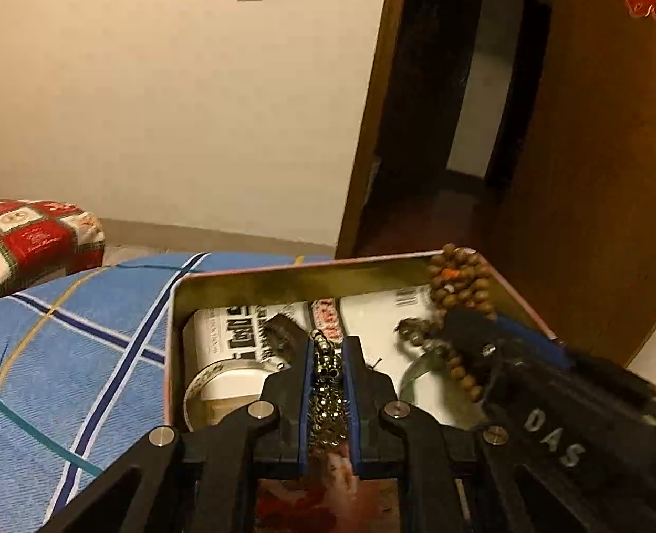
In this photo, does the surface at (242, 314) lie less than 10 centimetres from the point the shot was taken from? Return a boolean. False
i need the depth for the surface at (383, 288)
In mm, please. Roughly 220 millimetres from the viewpoint.
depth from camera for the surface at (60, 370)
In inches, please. Maybe 5.3 inches.
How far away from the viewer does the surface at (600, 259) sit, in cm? Roughly 78.3 centimetres from the viewpoint.
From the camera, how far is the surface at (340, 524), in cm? I'd say 10.8 centimetres.
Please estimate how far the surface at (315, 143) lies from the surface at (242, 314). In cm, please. Just about 101.3 centimetres.
